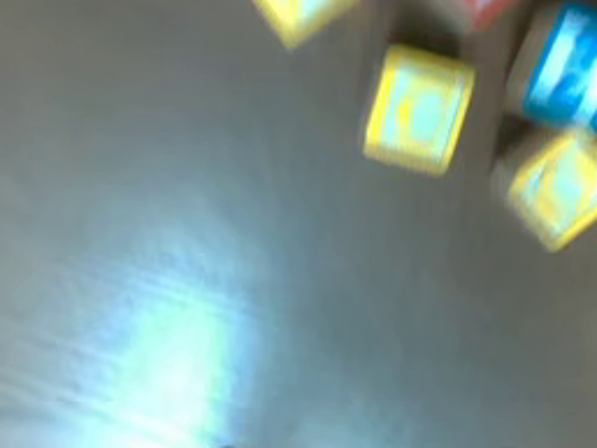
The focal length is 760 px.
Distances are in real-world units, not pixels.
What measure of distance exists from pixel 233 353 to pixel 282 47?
0.385ft

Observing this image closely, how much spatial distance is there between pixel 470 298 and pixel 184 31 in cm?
14.5

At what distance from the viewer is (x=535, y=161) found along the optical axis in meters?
0.246

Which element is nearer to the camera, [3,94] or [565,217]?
[565,217]

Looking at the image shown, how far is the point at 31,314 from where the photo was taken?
0.292 metres

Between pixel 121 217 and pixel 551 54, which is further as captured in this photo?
pixel 121 217

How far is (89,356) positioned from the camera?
296mm

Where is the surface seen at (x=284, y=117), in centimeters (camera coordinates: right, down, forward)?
(-0.4, -3.8, 27.4)

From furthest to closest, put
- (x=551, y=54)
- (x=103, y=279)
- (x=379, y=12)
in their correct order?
(x=103, y=279) > (x=379, y=12) > (x=551, y=54)

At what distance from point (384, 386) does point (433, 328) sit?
31 mm

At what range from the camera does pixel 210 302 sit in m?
0.290

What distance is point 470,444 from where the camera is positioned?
0.304 m

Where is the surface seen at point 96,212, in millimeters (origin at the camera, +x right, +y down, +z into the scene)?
(-73, -4, 283)

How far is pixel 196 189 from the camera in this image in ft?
0.920

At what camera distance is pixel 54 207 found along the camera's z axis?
0.283m

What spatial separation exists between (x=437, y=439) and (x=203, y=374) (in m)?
0.098

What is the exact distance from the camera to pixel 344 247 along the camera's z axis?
0.934 feet

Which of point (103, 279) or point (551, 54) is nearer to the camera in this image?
point (551, 54)

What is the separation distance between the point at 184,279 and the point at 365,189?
0.250 ft

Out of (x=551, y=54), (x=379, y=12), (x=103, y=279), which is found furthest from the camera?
(x=103, y=279)

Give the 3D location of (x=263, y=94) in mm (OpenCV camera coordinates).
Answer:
(-12, -46, 272)

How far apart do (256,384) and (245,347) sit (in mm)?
16

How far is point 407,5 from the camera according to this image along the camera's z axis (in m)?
0.264
